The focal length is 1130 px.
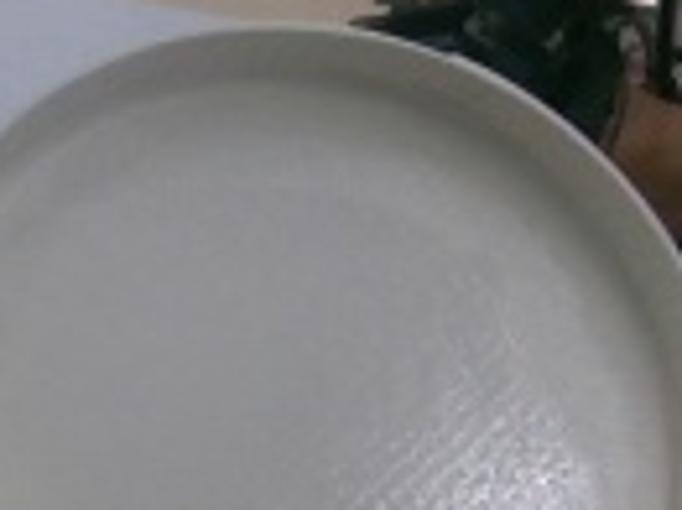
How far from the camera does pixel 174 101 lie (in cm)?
9.6

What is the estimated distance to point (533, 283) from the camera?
95 millimetres

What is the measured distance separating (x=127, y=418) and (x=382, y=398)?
0.78 inches

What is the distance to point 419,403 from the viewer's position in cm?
8.9

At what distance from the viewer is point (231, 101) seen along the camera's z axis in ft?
0.32

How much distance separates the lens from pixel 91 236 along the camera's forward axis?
9.0 centimetres

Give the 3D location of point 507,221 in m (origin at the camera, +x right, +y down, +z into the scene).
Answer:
(0.013, -0.003, 0.098)

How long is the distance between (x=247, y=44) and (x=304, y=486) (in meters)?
0.04

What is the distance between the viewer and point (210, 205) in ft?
0.31

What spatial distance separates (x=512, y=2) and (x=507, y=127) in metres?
0.36

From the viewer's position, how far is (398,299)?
93 mm

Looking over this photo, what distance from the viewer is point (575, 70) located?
46.2cm

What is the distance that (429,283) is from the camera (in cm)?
9.4

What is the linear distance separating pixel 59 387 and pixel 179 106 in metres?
0.03

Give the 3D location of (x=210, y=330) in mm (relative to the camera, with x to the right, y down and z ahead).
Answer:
(-10, 6, 88)

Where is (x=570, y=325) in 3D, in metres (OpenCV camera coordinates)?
(0.018, 0.006, 0.094)
